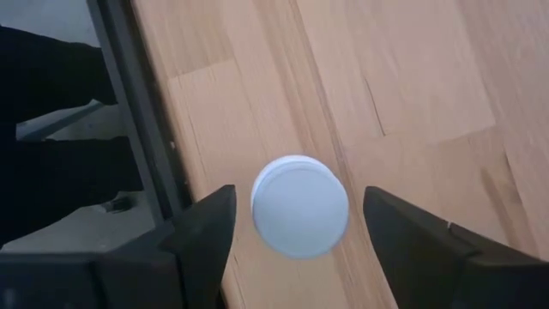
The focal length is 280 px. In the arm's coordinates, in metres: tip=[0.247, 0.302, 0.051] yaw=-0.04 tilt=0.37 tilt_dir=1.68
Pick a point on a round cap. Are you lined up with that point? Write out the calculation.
Round cap: pixel (300, 201)
Going straight down, the gripper lands at: (300, 201)
Error right in the picture ≈ -0.001 m
Error up in the picture ≈ 0.002 m
Picture right, in the arm's axes = (cos(yaw), sin(yaw)) = (cos(-0.04), sin(-0.04)) = (0.999, -0.040)
Picture up, in the arm's axes = (-sin(yaw), cos(yaw)) = (0.040, 0.999)
Move = error right × picture right + error up × picture up = -0.001 × (0.999, -0.040) + 0.002 × (0.040, 0.999) = (-0.001, 0.002) m
Goal = tip + move = (0.247, 0.302) + (-0.001, 0.002) = (0.246, 0.304) m
Length of the move = √((-0.001)² + 0.002²) = 0.002 m
Lined up (within 0.02 m)? 0.002 < 0.02, so yes
